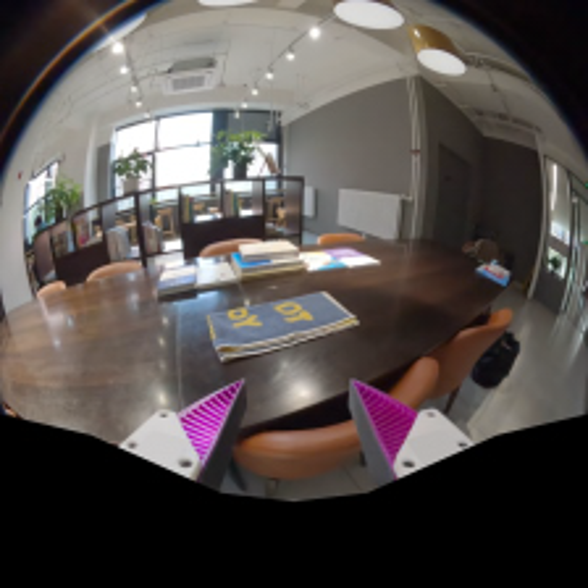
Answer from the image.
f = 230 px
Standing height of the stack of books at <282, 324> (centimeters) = 2
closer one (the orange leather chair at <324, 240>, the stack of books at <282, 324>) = stack of books
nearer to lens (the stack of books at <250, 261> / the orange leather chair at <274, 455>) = orange leather chair
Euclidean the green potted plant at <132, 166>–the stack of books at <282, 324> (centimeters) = 204
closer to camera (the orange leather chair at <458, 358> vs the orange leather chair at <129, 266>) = orange leather chair at <458, 358>
